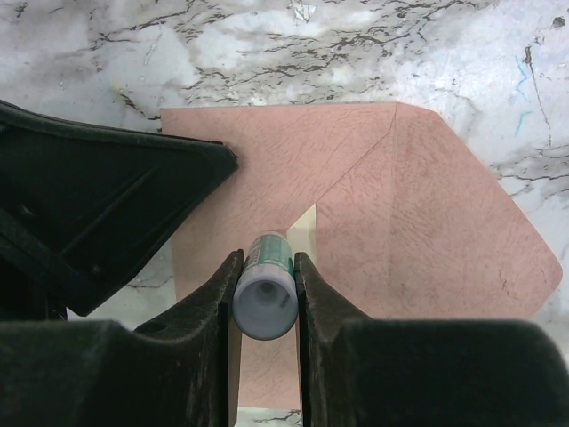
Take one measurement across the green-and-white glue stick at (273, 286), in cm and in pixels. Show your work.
True size ~ 1.8 cm
Opposite edges: (236, 286), (295, 286)
Apparent size = 295 - 236 = 59 px
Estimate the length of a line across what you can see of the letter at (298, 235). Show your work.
True size ~ 1.4 cm
Opposite edges: (286, 235), (315, 235)
Apparent size = 315 - 286 = 29 px
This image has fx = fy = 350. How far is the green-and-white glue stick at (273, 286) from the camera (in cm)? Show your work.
Depth = focal length * true size / apparent size = 350 * 1.8 / 59 = 10.7 cm
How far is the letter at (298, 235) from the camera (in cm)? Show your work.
Depth = focal length * true size / apparent size = 350 * 1.4 / 29 = 16.9 cm
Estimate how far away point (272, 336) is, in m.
0.103
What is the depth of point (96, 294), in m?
0.122
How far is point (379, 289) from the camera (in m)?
0.176
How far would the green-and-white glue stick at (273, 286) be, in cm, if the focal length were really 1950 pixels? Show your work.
Depth = focal length * true size / apparent size = 1950 * 1.8 / 59 = 59.5 cm
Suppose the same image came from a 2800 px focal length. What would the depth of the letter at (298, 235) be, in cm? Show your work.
Depth = focal length * true size / apparent size = 2800 * 1.4 / 29 = 135.2 cm
